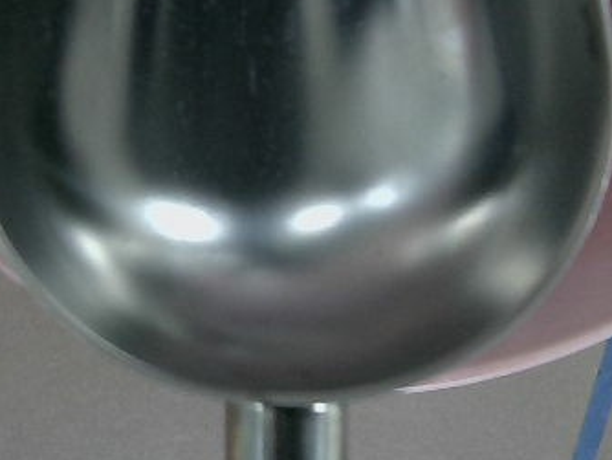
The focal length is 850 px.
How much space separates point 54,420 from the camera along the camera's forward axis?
25.1 centimetres

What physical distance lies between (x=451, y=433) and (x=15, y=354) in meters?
0.153

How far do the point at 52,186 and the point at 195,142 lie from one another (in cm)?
2.5

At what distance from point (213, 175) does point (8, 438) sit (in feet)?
0.506

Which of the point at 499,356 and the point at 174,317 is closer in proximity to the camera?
the point at 174,317

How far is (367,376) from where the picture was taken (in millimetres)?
119

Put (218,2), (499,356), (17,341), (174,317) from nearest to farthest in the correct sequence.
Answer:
(174,317)
(218,2)
(499,356)
(17,341)

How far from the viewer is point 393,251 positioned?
13.1 centimetres

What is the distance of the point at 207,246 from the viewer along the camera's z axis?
5.10 inches

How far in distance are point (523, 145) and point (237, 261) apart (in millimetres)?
47

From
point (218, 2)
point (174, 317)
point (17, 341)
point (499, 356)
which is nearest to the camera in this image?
point (174, 317)

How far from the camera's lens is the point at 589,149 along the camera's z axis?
128 mm

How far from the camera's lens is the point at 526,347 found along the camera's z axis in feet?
0.559

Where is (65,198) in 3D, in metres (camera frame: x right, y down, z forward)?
(-0.036, -0.005, 0.123)

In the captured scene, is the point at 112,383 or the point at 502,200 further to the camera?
the point at 112,383

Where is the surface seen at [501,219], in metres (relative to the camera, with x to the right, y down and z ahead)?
(0.029, -0.002, 0.131)

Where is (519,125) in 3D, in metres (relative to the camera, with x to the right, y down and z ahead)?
(0.032, -0.016, 0.134)

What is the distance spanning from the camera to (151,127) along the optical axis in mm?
133

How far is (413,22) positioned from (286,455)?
0.238ft

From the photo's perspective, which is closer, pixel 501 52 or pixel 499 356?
pixel 501 52

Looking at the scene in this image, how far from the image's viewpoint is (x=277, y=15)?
0.142 meters

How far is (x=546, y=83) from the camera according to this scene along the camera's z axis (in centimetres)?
13.3
